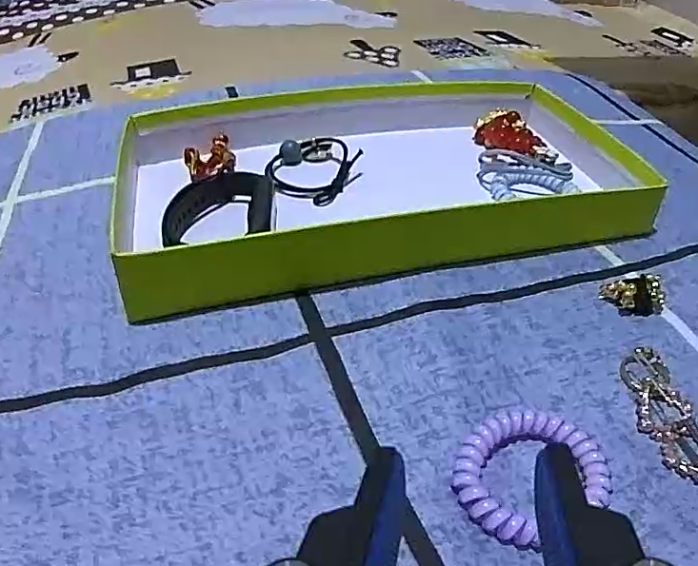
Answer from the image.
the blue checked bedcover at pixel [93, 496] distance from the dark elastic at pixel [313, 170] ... 22.1 cm
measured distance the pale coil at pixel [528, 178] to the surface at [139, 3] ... 100.8 cm
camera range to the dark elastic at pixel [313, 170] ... 33.6 cm
